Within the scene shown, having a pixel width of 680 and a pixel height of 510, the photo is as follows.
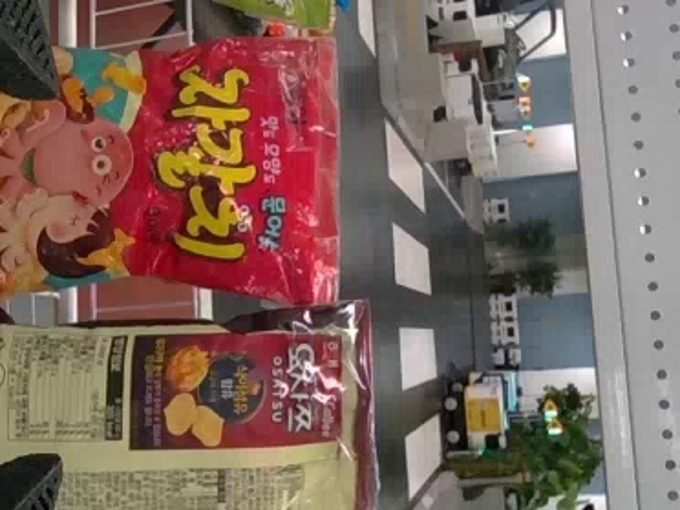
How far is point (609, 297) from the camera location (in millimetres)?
399

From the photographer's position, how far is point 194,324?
40.1 cm

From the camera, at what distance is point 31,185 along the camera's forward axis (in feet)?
1.290

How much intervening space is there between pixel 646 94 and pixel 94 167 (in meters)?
0.310

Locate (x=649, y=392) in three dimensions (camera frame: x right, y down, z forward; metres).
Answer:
(0.168, 0.075, 0.387)

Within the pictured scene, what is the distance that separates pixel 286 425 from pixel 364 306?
0.271 feet

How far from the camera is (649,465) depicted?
38.3 cm

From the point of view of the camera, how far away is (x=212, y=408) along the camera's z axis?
1.264ft

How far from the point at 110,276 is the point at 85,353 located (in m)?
0.045

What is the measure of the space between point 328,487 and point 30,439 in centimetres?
16.3

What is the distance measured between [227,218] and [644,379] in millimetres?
245

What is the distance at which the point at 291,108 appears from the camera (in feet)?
1.414

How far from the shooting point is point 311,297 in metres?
0.416

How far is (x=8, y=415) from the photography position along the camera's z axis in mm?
378

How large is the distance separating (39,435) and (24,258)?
97 mm

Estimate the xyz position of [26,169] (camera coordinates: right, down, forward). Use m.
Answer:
(-0.171, -0.047, 0.394)

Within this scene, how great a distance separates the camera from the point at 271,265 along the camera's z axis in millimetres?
407

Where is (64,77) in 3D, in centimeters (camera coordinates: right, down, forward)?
(-15.4, -9.9, 40.6)
